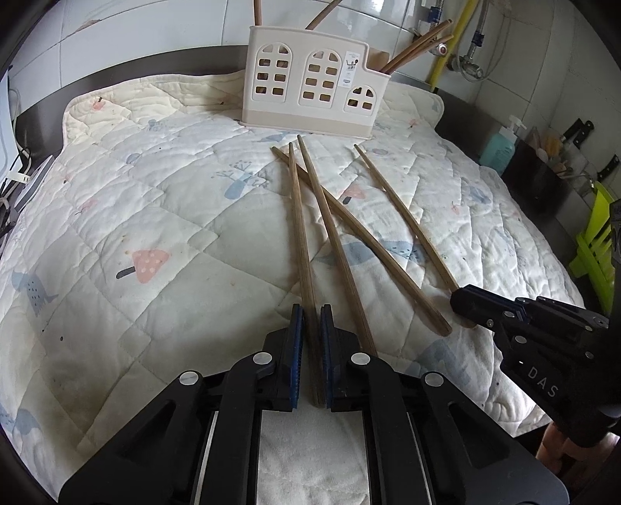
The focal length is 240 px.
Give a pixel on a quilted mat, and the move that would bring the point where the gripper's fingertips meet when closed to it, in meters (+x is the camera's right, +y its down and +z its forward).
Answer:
(155,202), offset (-0.126, -0.074, 0.030)

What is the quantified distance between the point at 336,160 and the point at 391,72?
0.164m

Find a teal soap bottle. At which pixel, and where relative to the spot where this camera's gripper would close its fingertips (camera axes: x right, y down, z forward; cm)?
(499, 148), offset (42.4, -26.8, 25.1)

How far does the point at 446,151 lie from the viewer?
15.27 inches

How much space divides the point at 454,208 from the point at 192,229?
0.861ft

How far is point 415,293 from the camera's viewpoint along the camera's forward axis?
14.7cm

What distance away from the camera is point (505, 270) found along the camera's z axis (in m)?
0.185

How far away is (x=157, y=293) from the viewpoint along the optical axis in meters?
0.115

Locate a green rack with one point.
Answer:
[594,241]

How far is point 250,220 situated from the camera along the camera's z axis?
16.7 cm

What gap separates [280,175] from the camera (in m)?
0.211

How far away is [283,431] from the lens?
0.085 metres

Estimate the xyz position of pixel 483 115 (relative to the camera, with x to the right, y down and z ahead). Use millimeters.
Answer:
(474, -376, 454)

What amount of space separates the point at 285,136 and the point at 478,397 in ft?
1.053

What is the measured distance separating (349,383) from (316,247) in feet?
0.334

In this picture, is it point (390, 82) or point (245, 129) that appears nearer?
point (245, 129)

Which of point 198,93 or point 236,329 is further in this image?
point 198,93

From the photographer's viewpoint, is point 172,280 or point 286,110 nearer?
point 172,280

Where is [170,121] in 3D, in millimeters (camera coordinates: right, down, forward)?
(-211, -193, 271)

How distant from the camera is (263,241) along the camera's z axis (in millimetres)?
156

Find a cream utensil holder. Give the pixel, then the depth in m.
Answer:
(311, 78), 0.242 m
